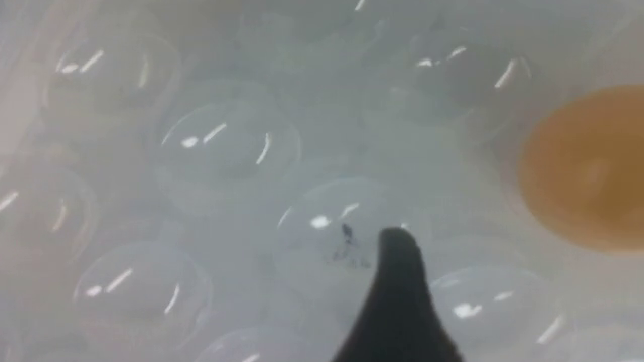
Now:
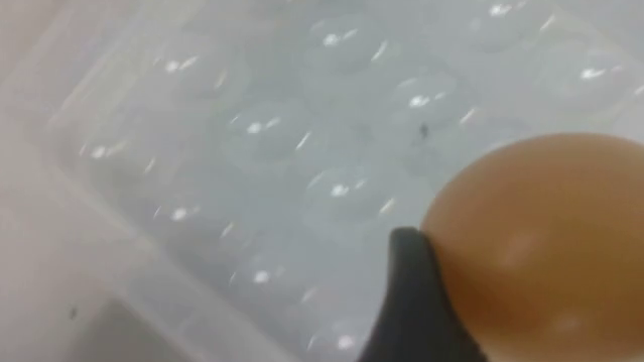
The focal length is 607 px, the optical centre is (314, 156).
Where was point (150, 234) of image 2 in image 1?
out of view
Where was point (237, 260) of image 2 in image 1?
out of view
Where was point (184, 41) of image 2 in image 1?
[32, 148]
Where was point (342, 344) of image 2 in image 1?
out of view
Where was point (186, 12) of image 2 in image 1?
[29, 110]
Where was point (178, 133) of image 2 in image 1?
[42, 269]
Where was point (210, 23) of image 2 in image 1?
[59, 120]
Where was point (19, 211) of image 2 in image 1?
out of view
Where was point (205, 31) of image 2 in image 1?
[54, 131]
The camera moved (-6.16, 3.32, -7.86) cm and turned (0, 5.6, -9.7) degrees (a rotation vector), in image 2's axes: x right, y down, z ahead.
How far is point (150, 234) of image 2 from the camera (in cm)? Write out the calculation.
In image 1: out of view, so can't triangulate
Estimated depth ≈ 29.5 cm
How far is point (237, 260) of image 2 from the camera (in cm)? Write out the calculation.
In image 1: out of view, so can't triangulate
Estimated depth ≈ 28.5 cm
